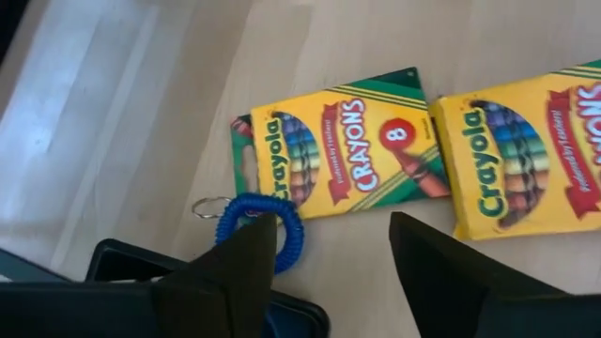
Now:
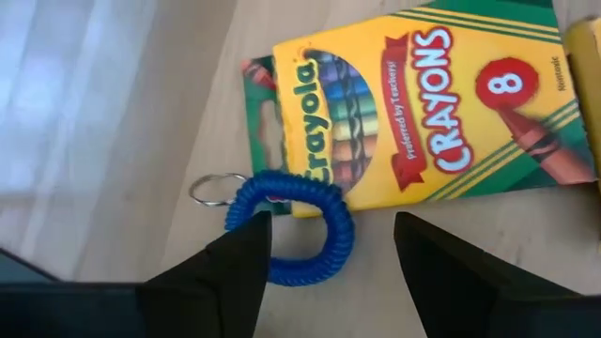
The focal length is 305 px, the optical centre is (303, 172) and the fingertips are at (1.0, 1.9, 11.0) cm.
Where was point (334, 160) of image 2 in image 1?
[291, 185]
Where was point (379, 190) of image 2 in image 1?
[320, 204]
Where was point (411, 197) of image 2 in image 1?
[341, 208]
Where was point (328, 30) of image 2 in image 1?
[286, 99]
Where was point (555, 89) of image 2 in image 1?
[424, 138]
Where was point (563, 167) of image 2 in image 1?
[431, 186]
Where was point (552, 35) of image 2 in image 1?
[422, 105]
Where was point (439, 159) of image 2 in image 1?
[358, 182]
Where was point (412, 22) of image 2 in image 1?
[340, 95]
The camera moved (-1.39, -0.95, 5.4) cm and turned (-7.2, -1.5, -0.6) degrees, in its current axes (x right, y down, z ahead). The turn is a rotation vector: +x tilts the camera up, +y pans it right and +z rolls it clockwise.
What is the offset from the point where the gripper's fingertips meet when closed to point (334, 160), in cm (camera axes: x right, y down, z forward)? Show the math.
Match in image 1: (291, 185)
Lens distortion: small
Without the rotation = (291, 185) rotated by (7.2, 1.5, 0.6) degrees = (299, 147)
Disparity in x = 299 - 334 = -35 px
Pixels from centre = 299 - 303 = -4 px
Depth = (focal length × move right - pixels from centre × move ahead) / disparity = (305 × (-1.39) - (-4) × 5.4) / (-35) = (-423.95 - (-21.6)) / (-35) = -402.35 / (-35) = 11.5 cm
Right of the camera = (x - centre x) × depth / focal length = (334 - 303) × 11.5 / 305 = 1.2 cm
Down from the camera = (y - centre y) × depth / focal length = (160 - 172) × 11.5 / 305 = -0.5 cm
From the fingertips = (right, down, depth) - fingertips = (1.2, -0.5, 11.5) - (1.0, 1.9, 11.0) = (0.2, -2.4, 0.5) cm
Between the fingers? no
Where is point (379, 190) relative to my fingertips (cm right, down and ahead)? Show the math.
Match in image 1: (320, 204)
Lens distortion: small
Without the rotation = (320, 204) rotated by (7.2, 1.5, 0.6) degrees = (328, 166)
Disparity in x = 328 - 379 = -51 px
Pixels from centre = 328 - 303 = 25 px
Depth = (focal length × move right - pixels from centre × move ahead) / disparity = (305 × (-1.39) - 25 × 5.4) / (-51) = (-423.95 - 135) / (-51) = -558.95 / (-51) = 11.0 cm
Right of the camera = (x - centre x) × depth / focal length = (379 - 303) × 11.0 / 305 = 2.7 cm
Down from the camera = (y - centre y) × depth / focal length = (190 - 172) × 11.0 / 305 = 0.6 cm
From the fingertips = (right, down, depth) - fingertips = (2.7, 0.6, 11.0) - (1.0, 1.9, 11.0) = (1.7, -1.3, 0.0) cm
Between the fingers? maybe
